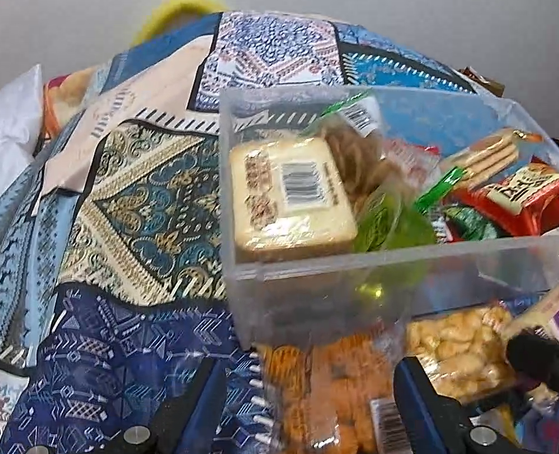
Input: How far away does the spot at pixel (429,223) sit from the point where this was shot? I need it in cm. Format: JSON
Output: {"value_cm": 17.7}
Input: Estimate the camera's range to the spot at pixel (316,42). I need it in cm. Format: JSON
Output: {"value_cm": 43.4}
Input: At which pixel can you see a patchwork bedspread, and how far away, in cm? Format: JSON
Output: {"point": [122, 199], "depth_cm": 27.7}
